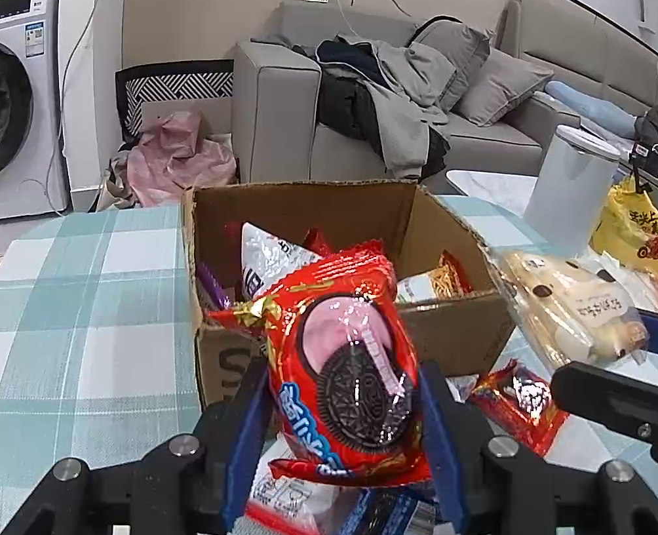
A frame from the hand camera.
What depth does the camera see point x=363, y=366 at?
About 0.11 m.

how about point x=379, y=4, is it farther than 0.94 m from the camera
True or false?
True.

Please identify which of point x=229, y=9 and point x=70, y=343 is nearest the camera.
Point x=70, y=343.

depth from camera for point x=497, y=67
About 1.91 m.

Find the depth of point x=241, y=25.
About 2.13 m.

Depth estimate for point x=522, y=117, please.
About 2.09 m.

